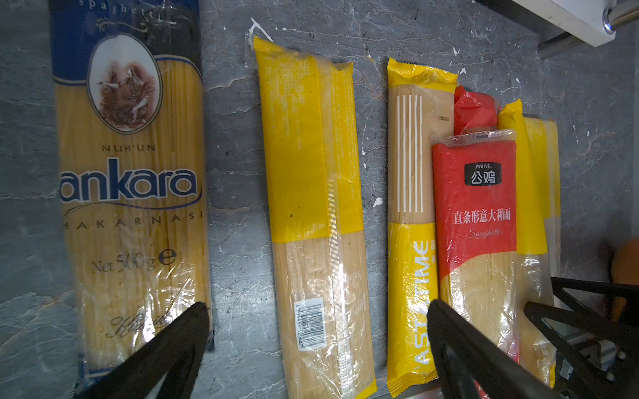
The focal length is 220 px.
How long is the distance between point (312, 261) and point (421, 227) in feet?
0.373

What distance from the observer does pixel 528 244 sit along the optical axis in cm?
23.7

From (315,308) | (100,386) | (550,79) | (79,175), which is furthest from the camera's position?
(550,79)

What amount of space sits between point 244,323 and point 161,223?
10.4cm

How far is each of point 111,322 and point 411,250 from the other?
23.0cm

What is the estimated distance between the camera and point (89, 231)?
0.132 meters

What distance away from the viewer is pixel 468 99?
0.784 feet

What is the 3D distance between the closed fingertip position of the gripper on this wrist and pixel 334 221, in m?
0.098

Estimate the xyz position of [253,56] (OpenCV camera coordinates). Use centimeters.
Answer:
(-5.6, -10.7, 19.1)

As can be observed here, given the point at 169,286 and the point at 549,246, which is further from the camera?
the point at 549,246

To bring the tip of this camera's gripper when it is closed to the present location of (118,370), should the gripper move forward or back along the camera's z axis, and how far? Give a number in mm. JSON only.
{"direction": "back", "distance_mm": 34}

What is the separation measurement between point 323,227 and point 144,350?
0.132m

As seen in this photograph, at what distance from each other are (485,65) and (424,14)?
111 millimetres

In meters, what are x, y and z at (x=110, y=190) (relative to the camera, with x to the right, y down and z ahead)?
(-0.125, 0.000, 0.134)

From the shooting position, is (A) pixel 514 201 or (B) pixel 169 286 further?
(A) pixel 514 201

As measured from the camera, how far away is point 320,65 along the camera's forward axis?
0.185 meters

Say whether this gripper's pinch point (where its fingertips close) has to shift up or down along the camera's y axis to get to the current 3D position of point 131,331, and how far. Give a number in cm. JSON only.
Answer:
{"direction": "down", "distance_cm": 3.0}

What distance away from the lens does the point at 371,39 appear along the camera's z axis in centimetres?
23.3

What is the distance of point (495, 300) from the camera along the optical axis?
22.6cm

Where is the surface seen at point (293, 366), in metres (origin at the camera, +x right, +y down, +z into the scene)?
(-0.021, 0.136, 0.184)

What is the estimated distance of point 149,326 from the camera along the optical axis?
0.139m

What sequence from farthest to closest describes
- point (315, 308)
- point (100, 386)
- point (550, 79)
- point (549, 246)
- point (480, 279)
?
point (550, 79)
point (549, 246)
point (480, 279)
point (315, 308)
point (100, 386)

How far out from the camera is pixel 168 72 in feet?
0.476

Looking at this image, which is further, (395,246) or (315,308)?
(395,246)

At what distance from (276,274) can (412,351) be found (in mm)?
153

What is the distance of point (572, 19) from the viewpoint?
25.7 centimetres

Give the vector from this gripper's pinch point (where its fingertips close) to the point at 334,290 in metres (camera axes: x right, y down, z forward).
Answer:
(0.014, 0.029, 0.094)
